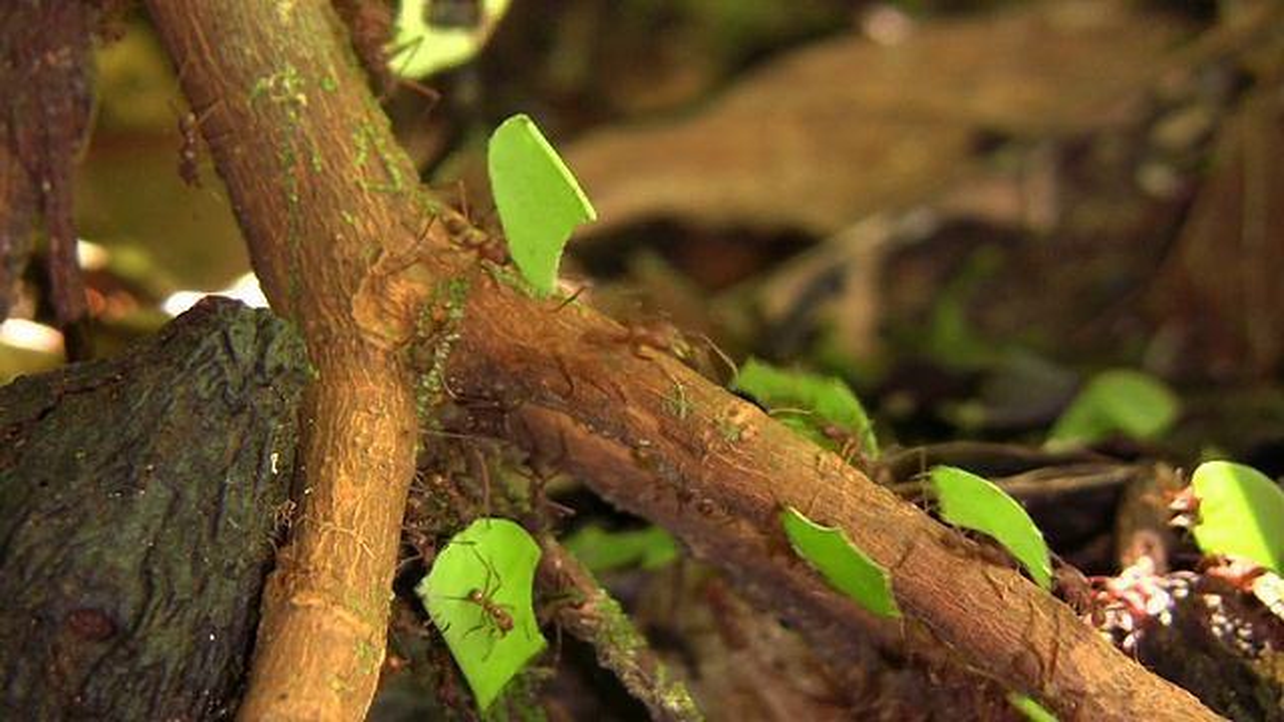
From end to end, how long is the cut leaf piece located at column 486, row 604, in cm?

1.5 cm.

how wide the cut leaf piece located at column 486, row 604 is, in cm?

0.9 cm.

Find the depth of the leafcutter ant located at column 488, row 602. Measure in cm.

16.4 cm.

